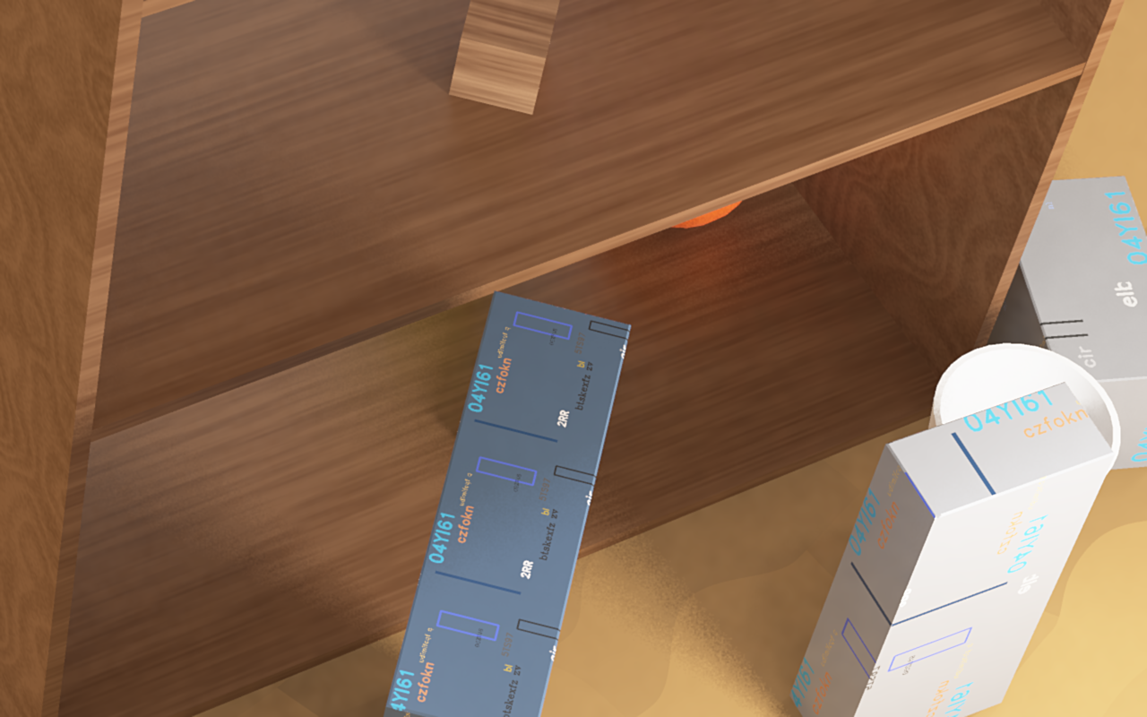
Straight-line distance, the box seen at x=953, y=561 to the cube seen at x=504, y=52: 0.9 ft.
For the spot at x=601, y=264 versus the cube seen at x=504, y=52, closer to the camera is the cube seen at x=504, y=52.
The photo places the spot at x=530, y=153 at a depth of 5.4 ft.
